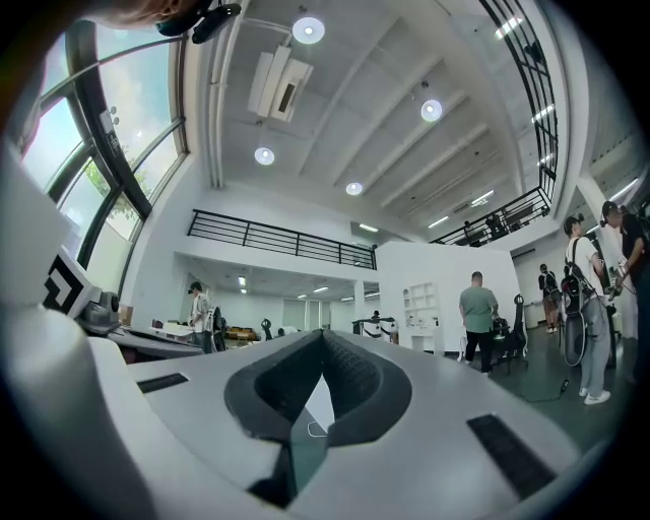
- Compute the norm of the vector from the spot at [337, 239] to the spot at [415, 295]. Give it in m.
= 2.94
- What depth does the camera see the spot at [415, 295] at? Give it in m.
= 3.62
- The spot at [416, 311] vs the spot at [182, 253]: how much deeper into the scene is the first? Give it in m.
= 0.83
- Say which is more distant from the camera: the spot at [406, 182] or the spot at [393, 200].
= spot at [393, 200]
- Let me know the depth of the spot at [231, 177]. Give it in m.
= 3.94
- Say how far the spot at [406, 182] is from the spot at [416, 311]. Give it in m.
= 4.76
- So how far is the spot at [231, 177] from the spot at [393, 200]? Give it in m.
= 6.19
